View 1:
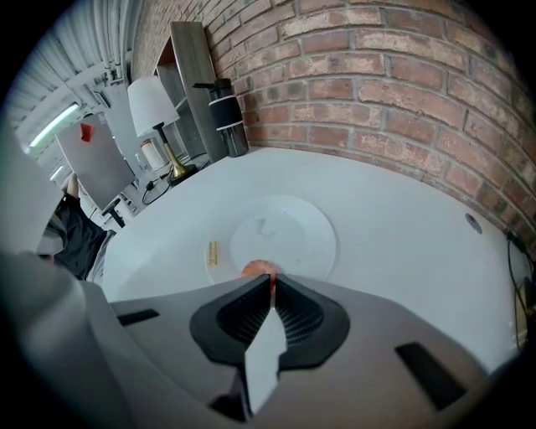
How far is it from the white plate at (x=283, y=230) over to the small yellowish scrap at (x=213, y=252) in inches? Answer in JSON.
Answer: {"answer_in": 3.7}
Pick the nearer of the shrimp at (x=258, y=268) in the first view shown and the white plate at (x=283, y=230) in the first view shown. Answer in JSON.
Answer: {"answer": "shrimp"}
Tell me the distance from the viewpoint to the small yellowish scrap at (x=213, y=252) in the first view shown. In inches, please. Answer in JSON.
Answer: {"answer_in": 5.9}
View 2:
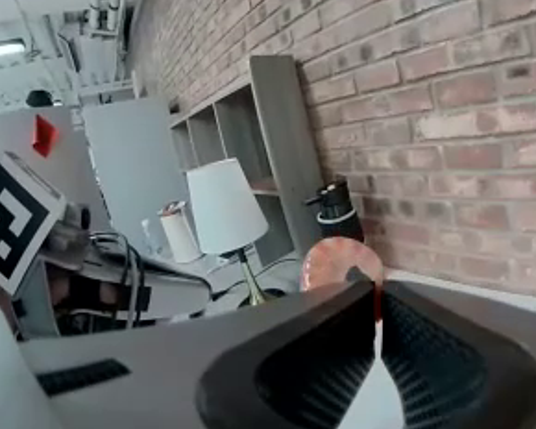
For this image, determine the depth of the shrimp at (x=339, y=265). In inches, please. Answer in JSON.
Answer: {"answer_in": 4.9}
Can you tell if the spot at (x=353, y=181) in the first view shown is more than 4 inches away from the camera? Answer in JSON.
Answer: {"answer": true}
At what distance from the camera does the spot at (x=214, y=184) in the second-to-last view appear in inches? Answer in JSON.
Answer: {"answer_in": 11.4}
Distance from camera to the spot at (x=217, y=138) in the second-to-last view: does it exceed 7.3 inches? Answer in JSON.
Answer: {"answer": true}
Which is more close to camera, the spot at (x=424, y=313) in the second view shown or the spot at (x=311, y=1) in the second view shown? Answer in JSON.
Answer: {"answer": "spot at (x=424, y=313) in the second view shown"}
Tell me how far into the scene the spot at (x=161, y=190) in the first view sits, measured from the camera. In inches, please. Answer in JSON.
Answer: {"answer_in": 15.4}
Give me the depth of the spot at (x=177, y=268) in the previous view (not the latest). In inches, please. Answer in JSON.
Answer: {"answer_in": 5.6}
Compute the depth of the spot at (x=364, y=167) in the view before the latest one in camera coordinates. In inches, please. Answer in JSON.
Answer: {"answer_in": 9.8}
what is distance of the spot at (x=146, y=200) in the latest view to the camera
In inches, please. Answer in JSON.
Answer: {"answer_in": 65.7}
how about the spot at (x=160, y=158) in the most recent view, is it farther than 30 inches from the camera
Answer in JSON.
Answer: {"answer": true}
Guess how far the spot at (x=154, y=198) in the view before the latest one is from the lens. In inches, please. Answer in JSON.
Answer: {"answer_in": 14.4}
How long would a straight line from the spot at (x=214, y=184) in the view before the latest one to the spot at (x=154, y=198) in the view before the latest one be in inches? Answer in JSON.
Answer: {"answer_in": 11.9}
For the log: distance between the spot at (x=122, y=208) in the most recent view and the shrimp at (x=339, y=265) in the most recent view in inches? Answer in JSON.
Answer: {"answer_in": 67.2}
